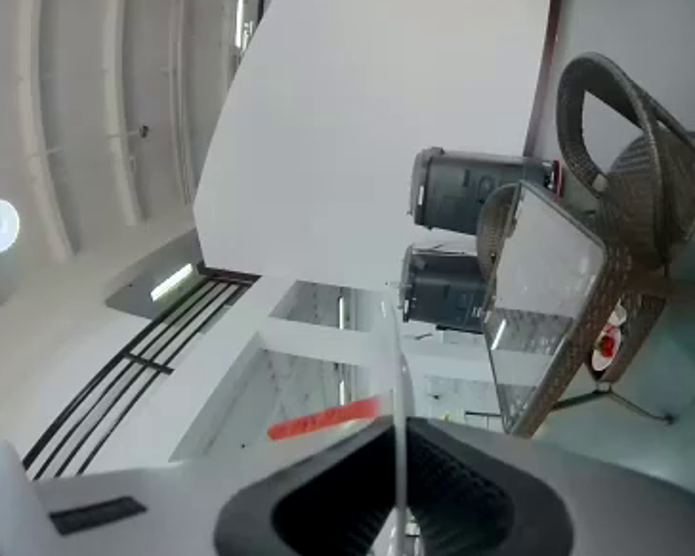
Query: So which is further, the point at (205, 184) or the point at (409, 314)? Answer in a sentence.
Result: Of the point at (205, 184) and the point at (409, 314), the one farther from the camera is the point at (205, 184).
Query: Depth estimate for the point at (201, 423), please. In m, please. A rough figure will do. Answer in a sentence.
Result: From the lens, the point at (201, 423) is about 1.9 m away.
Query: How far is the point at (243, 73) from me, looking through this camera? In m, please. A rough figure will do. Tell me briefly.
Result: The point at (243, 73) is at a depth of 2.3 m.
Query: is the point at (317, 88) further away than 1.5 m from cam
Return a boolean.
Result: true
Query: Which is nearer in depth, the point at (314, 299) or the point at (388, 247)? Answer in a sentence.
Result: Between the point at (314, 299) and the point at (388, 247), the one more in the foreground is the point at (388, 247).
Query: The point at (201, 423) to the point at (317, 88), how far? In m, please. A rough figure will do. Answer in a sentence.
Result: The distance of the point at (201, 423) from the point at (317, 88) is about 2.8 m.
